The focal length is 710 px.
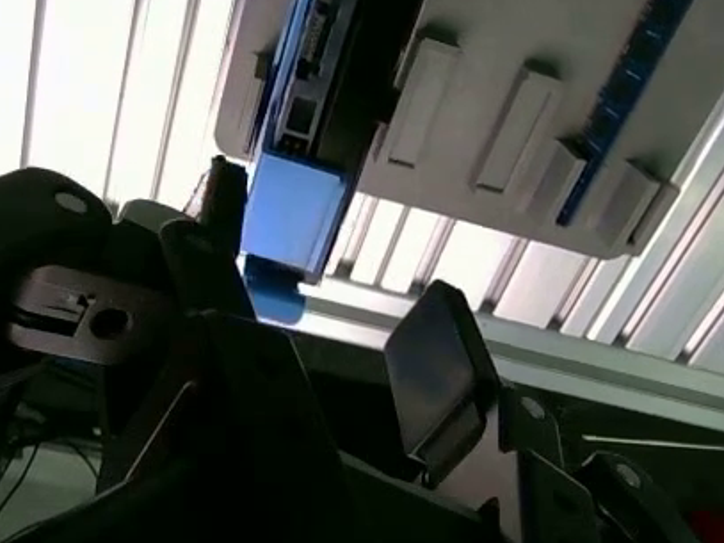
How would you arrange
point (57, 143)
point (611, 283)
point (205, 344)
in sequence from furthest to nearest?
point (611, 283)
point (57, 143)
point (205, 344)

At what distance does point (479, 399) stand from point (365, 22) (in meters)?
0.08

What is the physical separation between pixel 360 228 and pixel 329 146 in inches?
7.18

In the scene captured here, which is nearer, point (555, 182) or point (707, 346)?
point (555, 182)

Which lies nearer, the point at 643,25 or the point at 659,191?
the point at 643,25

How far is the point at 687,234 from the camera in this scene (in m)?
0.37

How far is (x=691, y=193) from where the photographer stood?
1.164ft

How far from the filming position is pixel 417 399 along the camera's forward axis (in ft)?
0.46

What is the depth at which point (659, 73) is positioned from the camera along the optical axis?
1.037 feet

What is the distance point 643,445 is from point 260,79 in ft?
4.17

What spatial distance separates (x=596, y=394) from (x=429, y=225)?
0.487 ft

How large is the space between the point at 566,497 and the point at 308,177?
0.307ft

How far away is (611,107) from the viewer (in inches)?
12.12

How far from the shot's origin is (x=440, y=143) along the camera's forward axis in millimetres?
320

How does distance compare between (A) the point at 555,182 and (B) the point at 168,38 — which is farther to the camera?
(A) the point at 555,182

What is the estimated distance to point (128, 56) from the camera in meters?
0.30

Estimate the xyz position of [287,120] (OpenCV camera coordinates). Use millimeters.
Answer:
(-17, -35, 162)

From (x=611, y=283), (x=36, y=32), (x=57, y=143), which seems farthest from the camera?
(x=611, y=283)

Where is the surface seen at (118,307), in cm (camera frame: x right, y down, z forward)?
(-3.7, 0.5, 10.4)

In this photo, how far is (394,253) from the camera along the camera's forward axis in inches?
13.98

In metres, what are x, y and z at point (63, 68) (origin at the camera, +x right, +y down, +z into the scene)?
(-0.129, -0.088, 0.296)

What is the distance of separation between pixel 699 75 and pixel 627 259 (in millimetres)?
92

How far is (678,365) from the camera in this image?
1.335 ft
